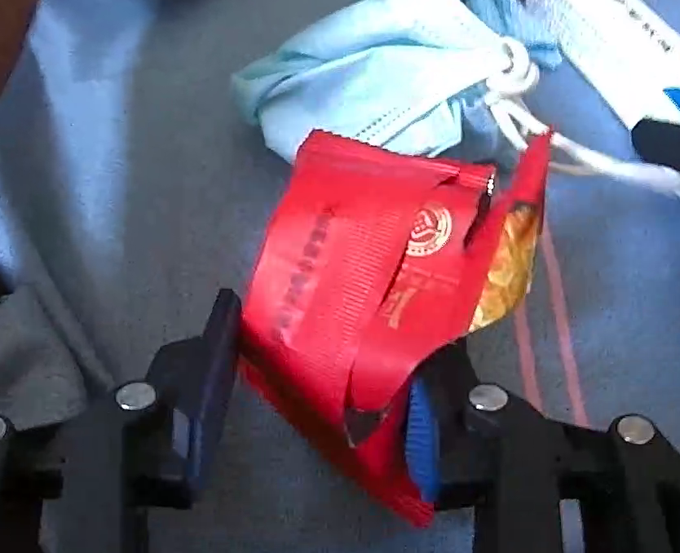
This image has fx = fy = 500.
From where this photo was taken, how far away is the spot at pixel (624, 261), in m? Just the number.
0.155

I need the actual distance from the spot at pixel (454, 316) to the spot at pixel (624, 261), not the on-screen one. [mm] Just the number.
101

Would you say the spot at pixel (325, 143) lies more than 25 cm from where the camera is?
no

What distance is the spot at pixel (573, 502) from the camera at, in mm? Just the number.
120

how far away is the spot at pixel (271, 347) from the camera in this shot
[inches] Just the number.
4.0

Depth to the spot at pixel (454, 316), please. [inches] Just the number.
3.6

